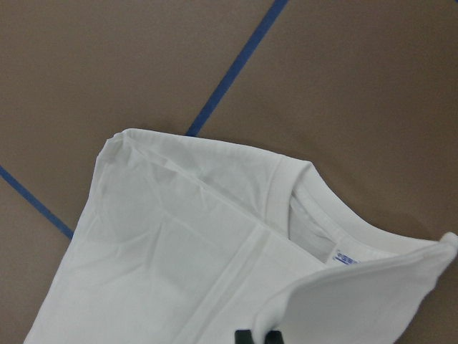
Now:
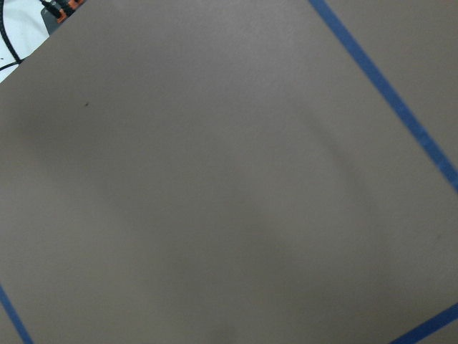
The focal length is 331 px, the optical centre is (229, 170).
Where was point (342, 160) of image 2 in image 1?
out of view
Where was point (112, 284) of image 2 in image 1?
[40, 91]
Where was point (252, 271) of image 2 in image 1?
[136, 28]
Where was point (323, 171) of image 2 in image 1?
out of view
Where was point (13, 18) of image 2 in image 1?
out of view
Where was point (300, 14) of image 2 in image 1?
out of view
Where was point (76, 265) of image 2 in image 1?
[10, 89]
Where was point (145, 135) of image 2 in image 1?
out of view
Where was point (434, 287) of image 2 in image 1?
out of view
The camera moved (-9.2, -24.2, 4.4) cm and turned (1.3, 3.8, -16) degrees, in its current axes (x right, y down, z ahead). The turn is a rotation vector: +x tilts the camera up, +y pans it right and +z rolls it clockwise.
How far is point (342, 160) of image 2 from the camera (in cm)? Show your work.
In image 1: out of view, so can't triangulate
Depth ≈ 26.8 cm
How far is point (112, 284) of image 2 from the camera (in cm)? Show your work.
In image 1: (40, 91)
Lens distortion: small
With the camera's turn undone = (40, 91) rotated by (-1.3, -3.8, 16) degrees = (41, 42)
Disparity in y = 42 - 284 = -242 px
Pixels from centre = 42 - 170 = -128 px
Depth = (focal length · move down - pixels from centre · move ahead) / disparity = (331 · (-24.2) - (-128) · 4.4) / (-242) = (-8010.2 - (-563.2)) / (-242) = -7447 / (-242) = 30.8 cm
